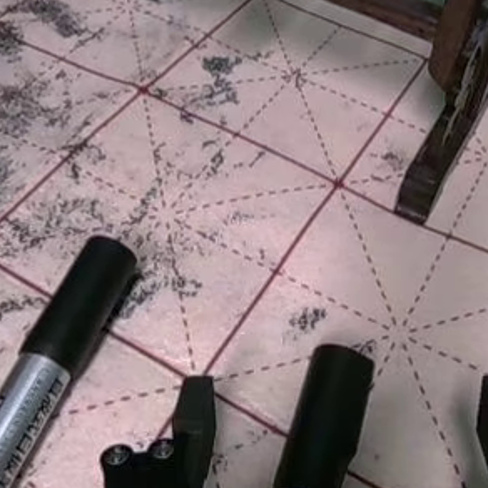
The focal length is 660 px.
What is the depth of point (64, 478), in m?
0.189
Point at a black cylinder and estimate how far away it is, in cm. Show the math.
Location: (333, 398)
Opposite edges: (295, 414), (359, 433)
Size in the image = √((359 − 295)² + (433 − 414)²) = 67 px
Physical size ≈ 1.9 cm
Depth = focal length × physical size / size in the image = 660 × 1.9 / 67 = 18.7 cm
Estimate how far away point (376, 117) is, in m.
0.297
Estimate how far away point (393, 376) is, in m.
0.216
